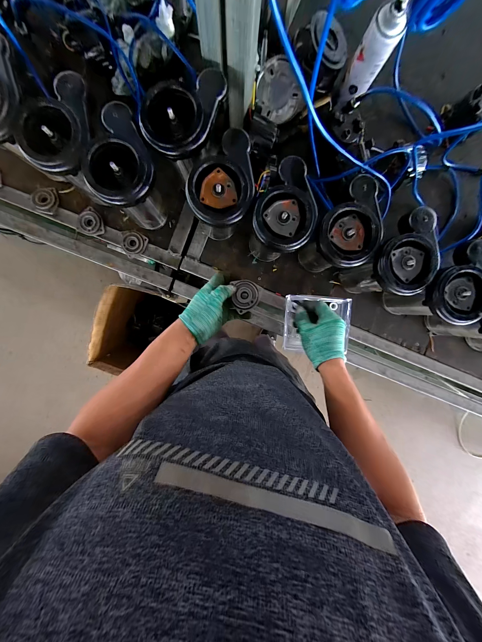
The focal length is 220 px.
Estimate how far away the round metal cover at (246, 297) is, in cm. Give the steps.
Endpoints: (242, 280), (242, 315)
Real size ≈ 7.1 cm
Size in the image = 315 - 280 = 35 px
Depth = focal length * real size / size in the image = 220 * 7.1 / 35 = 44.6 cm
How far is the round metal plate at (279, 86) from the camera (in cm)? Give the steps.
Endpoints: (279, 55), (279, 125)
Real size ≈ 16.2 cm
Size in the image = 125 - 55 = 70 px
Depth = focal length * real size / size in the image = 220 * 16.2 / 70 = 50.9 cm
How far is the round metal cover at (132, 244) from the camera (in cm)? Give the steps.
Endpoints: (120, 244), (148, 244)
Real size ≈ 7.2 cm
Size in the image = 148 - 120 = 28 px
Depth = focal length * real size / size in the image = 220 * 7.2 / 28 = 56.6 cm
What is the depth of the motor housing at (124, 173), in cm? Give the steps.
Endpoints: (104, 106), (159, 229)
Real size ≈ 29.6 cm
Size in the image = sqrt((159 - 104)^2 + (229 - 106)^2) = 135 px
Depth = focal length * real size / size in the image = 220 * 29.6 / 135 = 48.2 cm
